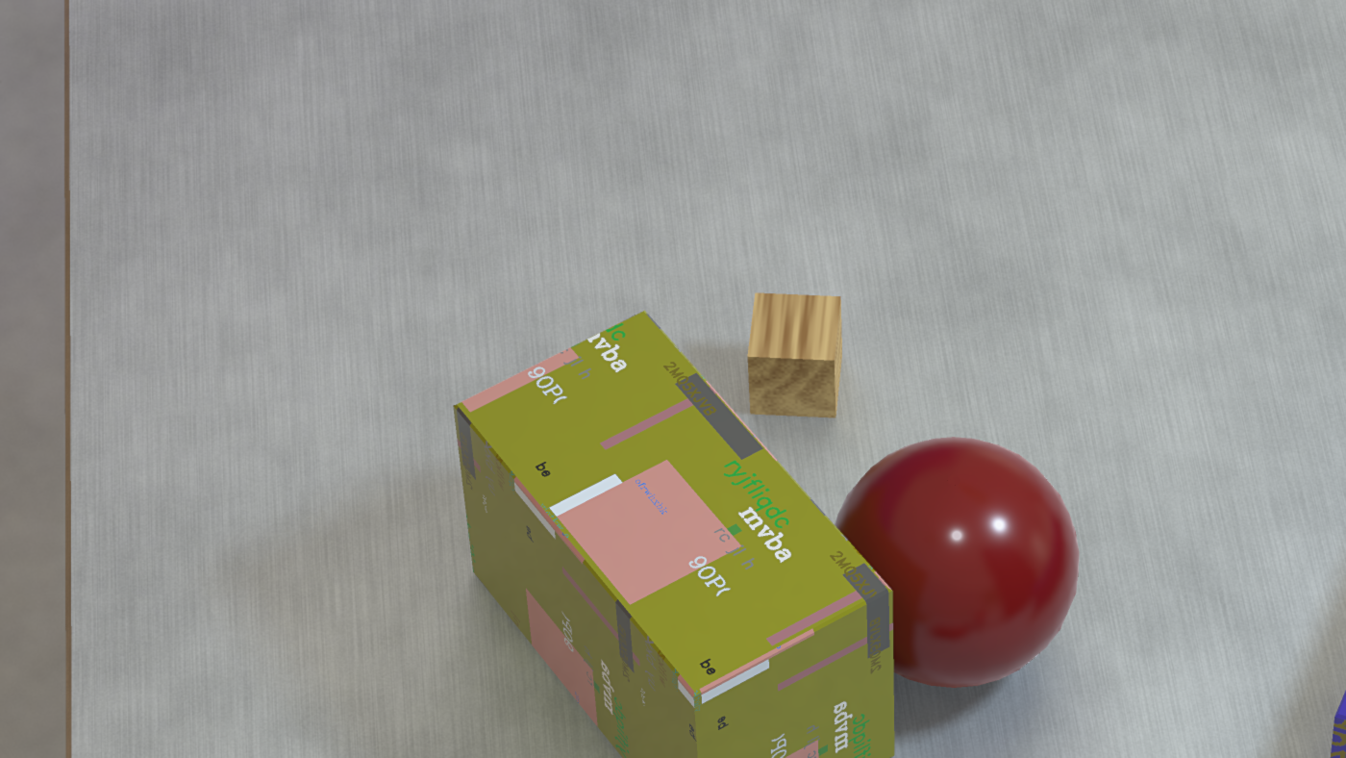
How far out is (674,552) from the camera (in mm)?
1251

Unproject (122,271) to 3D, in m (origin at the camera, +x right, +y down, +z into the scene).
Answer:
(-0.173, -0.034, 1.436)

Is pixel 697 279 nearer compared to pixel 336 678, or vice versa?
pixel 336 678

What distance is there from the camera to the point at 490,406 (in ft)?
4.232

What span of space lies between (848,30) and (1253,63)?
0.132 metres

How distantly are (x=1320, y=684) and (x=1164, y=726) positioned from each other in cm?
4.7

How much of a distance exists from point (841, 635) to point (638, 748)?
0.077m

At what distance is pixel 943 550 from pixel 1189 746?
0.097 m

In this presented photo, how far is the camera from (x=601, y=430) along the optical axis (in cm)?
128.2

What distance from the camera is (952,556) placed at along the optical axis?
1.261 metres

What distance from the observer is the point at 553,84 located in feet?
4.868

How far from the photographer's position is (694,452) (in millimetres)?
1275

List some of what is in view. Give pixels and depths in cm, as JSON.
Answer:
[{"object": "block", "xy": [795, 355], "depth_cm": 136.5}, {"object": "ball", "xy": [964, 557], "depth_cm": 126.1}]

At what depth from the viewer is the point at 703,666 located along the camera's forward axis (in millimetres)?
1224

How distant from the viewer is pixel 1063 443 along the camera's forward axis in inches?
53.98

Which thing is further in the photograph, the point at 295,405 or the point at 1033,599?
the point at 295,405

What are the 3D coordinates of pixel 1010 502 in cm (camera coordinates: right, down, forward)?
(9.4, 3.4, 126.9)
